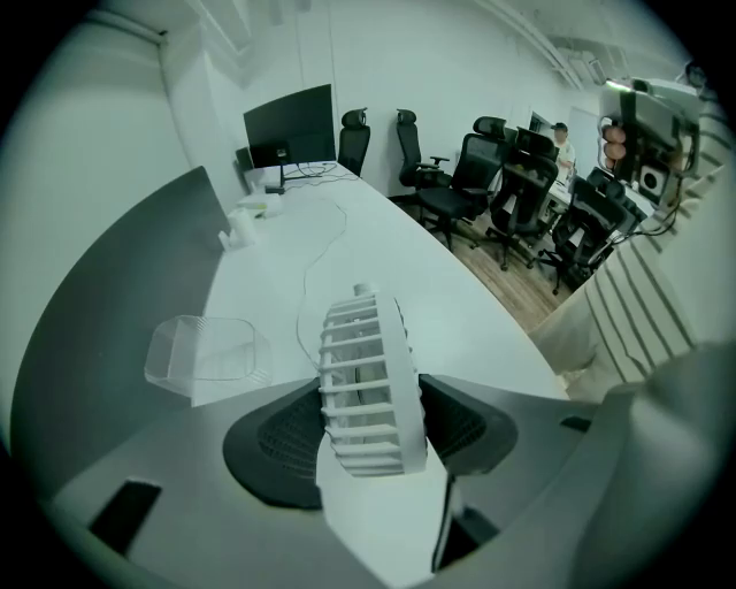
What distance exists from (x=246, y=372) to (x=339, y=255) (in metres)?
0.299

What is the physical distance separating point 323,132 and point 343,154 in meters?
0.882

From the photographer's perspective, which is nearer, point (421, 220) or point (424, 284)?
point (424, 284)

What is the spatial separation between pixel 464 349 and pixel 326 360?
247 mm

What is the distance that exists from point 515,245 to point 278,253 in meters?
2.158

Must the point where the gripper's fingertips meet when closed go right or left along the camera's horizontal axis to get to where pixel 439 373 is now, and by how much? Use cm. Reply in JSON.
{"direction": "right", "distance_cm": 9.2}

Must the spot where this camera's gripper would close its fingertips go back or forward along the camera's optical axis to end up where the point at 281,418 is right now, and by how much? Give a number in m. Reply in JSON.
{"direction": "back", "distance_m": 0.059}

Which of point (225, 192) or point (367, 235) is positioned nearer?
point (367, 235)

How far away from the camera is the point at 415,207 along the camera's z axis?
86.00 inches

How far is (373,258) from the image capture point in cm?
39.2

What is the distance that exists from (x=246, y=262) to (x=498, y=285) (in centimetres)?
168.6

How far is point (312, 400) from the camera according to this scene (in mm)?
71

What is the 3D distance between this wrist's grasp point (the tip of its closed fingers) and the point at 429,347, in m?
0.172

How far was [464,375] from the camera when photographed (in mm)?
227

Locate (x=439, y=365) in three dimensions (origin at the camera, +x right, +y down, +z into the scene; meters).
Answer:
(0.103, 0.110, 0.239)

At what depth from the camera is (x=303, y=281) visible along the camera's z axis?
34.8 cm

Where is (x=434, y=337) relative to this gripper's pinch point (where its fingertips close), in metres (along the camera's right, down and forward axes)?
(0.094, 0.021, 0.158)

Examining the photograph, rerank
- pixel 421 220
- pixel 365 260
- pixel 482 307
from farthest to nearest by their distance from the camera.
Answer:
pixel 421 220 > pixel 365 260 > pixel 482 307

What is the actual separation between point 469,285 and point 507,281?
4.706 feet

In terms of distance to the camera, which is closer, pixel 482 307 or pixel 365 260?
pixel 482 307

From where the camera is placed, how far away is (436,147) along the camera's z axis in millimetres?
1800

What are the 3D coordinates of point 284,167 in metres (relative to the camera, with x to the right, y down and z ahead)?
(-0.661, -0.955, 1.081)

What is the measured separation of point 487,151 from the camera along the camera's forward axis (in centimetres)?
104.1

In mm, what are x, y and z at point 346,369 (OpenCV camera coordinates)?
(-13, 40, 85)

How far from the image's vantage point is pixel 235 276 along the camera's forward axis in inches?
14.21

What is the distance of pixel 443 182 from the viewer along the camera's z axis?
151.2 cm

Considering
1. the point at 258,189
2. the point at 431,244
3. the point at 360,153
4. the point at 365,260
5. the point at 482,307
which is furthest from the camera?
the point at 360,153
